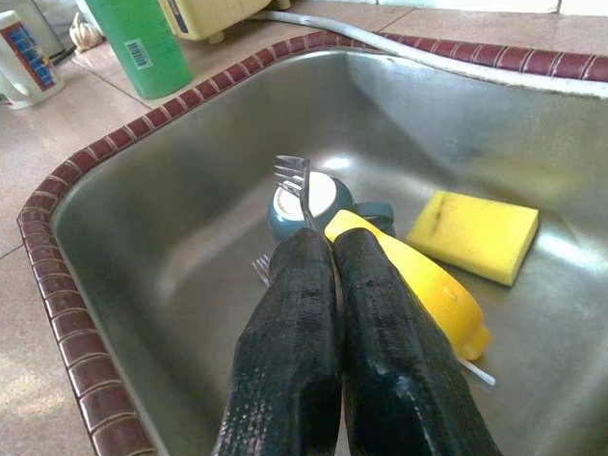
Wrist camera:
Query: Which has the larger depth value, the yellow cup at column 419, row 278 or the yellow sponge at column 476, row 234?
Result: yellow sponge
Query: Which has the larger depth value, the teal mug at column 319, row 195 or the point at column 467, row 309?
Result: teal mug at column 319, row 195
Query: Which has the larger depth value, the point at column 394, row 274 or the point at column 597, row 38?
Result: point at column 597, row 38
Query: Which has the larger depth value, the point at column 580, row 189 or the point at column 416, row 38?
Result: point at column 416, row 38
Query: Which has the larger depth value, the point at column 439, row 57 or the point at column 401, row 136?
Result: point at column 401, row 136
Query: What is the true 3D distance from the yellow cup at column 419, row 278 to the point at column 580, row 189, in cm?
Result: 14.6
